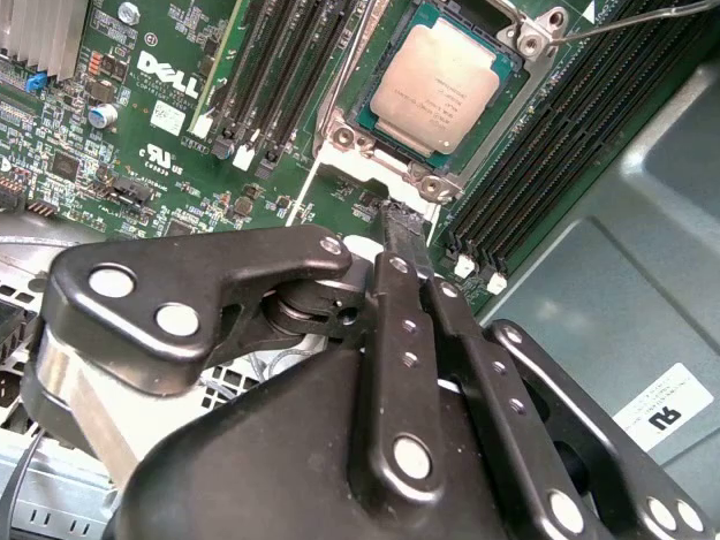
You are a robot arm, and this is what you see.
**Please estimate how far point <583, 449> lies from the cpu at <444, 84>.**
About 14.3 centimeters.

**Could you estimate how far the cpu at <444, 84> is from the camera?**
About 18.4 centimeters.

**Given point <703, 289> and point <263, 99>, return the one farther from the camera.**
Point <263, 99>.

